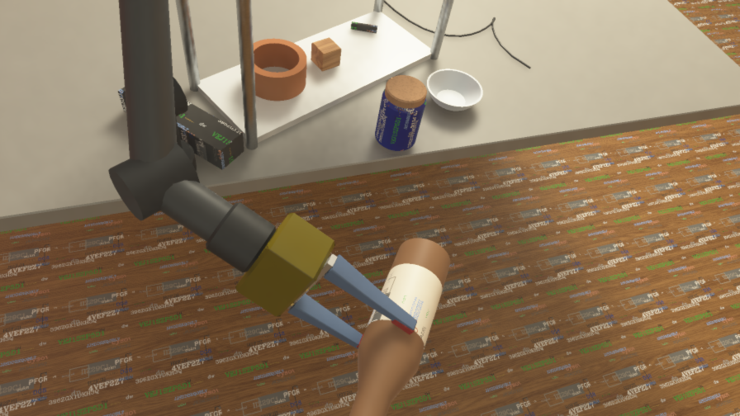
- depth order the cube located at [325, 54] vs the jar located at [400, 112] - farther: cube
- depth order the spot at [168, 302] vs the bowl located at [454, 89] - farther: spot at [168, 302]
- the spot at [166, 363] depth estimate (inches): 55.6
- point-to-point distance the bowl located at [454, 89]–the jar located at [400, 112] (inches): 8.7
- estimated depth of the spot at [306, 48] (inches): 38.7
